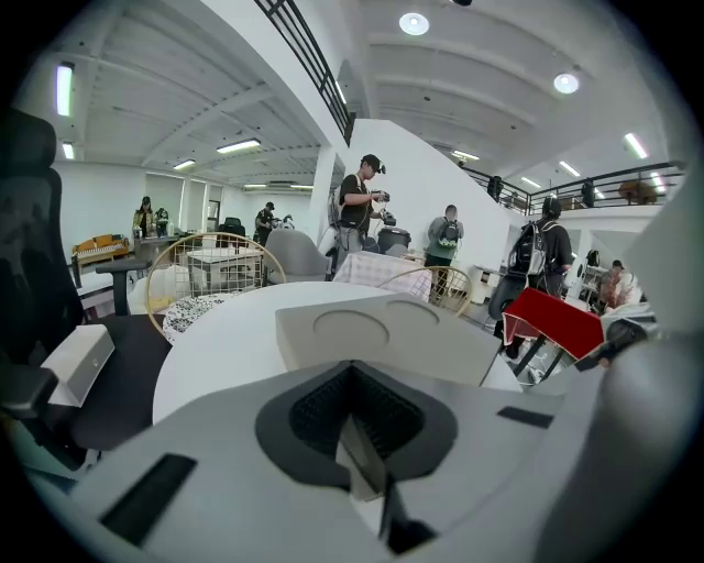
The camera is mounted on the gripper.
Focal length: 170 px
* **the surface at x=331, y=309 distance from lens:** 0.6 feet.
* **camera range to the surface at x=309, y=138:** 8.5 feet.
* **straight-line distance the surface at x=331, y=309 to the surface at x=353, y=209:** 4.7 feet.
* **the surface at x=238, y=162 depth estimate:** 10.8 feet.
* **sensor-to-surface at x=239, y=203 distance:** 16.2 feet.
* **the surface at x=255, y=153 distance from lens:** 10.3 feet.
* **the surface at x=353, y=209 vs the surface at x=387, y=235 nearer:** The surface at x=353, y=209.
